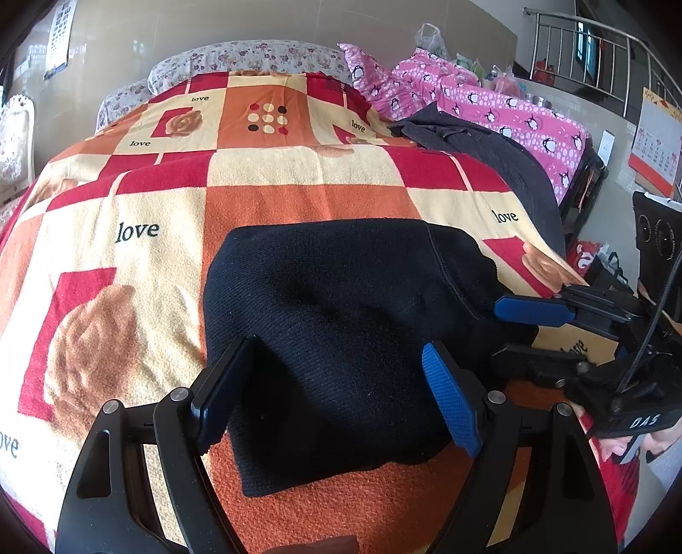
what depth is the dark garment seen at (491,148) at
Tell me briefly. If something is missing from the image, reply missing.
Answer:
Maybe 0.571 metres.
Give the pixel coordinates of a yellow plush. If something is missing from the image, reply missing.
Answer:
missing
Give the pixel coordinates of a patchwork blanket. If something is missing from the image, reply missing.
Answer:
(298,179)
